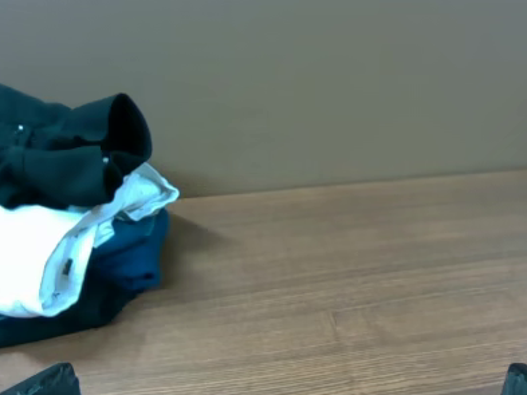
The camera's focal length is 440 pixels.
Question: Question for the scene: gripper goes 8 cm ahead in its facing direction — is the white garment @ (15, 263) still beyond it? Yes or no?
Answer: Yes

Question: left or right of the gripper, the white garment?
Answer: Left

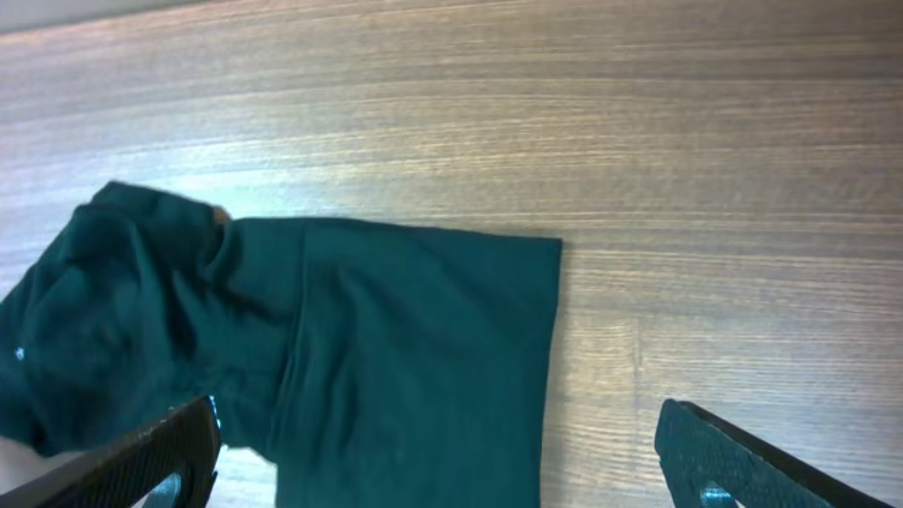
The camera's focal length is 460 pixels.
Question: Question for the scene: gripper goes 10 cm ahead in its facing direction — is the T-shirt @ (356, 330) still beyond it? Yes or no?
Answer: Yes

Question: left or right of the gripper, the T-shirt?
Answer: Left

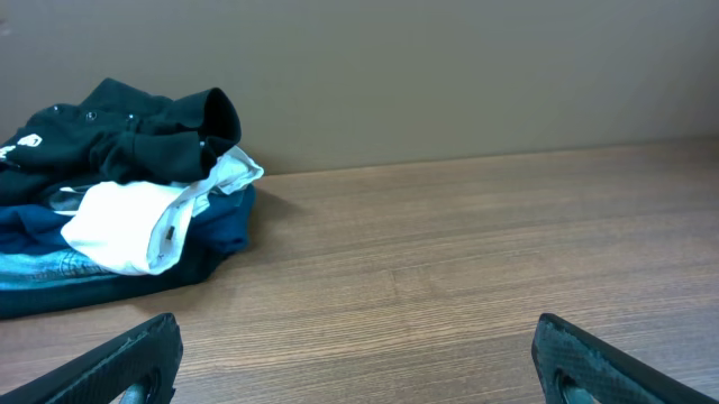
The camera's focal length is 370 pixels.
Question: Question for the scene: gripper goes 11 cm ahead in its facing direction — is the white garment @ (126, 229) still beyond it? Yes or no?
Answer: Yes

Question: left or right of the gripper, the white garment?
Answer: Left

